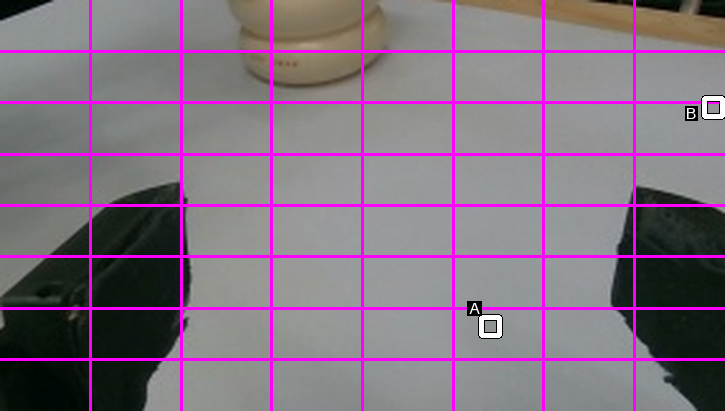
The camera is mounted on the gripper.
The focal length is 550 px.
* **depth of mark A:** 20.3 centimeters
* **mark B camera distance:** 29.5 centimeters
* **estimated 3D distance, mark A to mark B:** 19.3 centimeters
